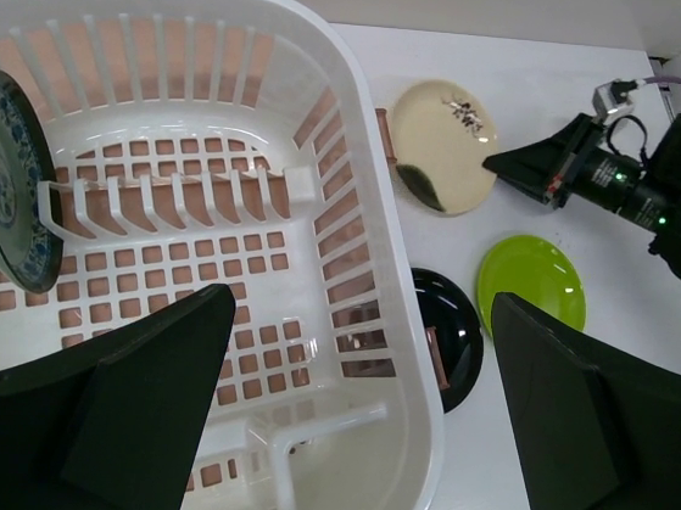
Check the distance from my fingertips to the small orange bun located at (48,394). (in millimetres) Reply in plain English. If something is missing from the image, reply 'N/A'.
N/A
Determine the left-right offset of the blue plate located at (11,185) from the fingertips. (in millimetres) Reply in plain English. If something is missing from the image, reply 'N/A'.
My estimate is 243 mm left.
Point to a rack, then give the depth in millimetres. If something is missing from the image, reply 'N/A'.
(356,191), 367 mm
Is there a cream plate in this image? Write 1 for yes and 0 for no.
1
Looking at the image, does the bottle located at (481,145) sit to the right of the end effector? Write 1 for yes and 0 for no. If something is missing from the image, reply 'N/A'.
N/A
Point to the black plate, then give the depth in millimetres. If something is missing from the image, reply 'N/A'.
(458,314), 508 mm
